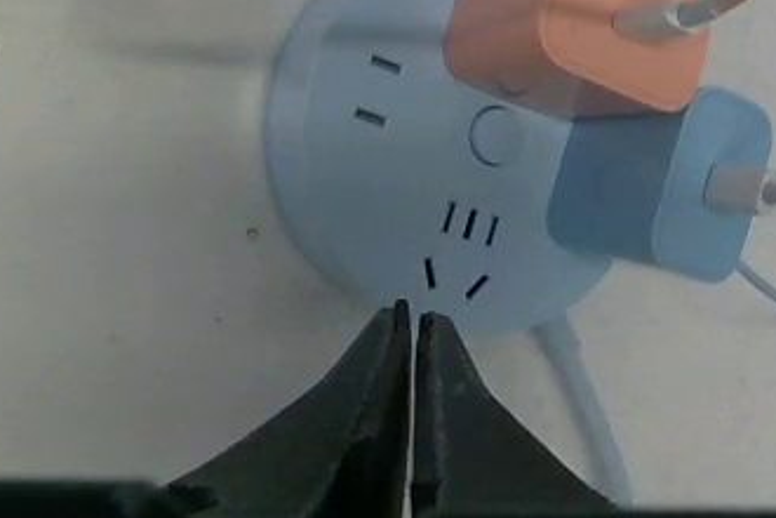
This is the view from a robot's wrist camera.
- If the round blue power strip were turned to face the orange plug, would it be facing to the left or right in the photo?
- Right.
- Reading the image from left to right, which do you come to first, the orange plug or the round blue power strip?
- The round blue power strip.
